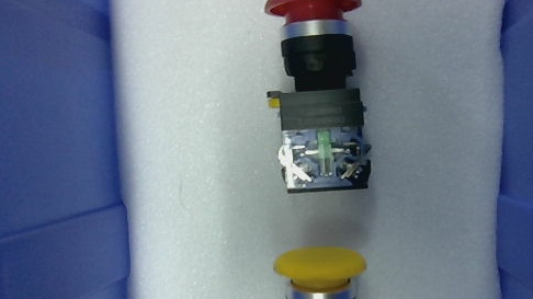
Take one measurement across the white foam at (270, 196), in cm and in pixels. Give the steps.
Real size ~ 16.7 cm
Edge pixels: (126, 196), (496, 196)
Size in the image = 496 - 126 = 370 px
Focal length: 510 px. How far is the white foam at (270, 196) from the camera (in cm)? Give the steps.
Depth = focal length * real size / size in the image = 510 * 16.7 / 370 = 23.0 cm
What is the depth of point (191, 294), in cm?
23.6
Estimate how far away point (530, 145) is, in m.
0.198
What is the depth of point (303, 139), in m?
0.198
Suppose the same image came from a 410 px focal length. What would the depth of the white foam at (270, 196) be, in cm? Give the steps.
Depth = focal length * real size / size in the image = 410 * 16.7 / 370 = 18.5 cm
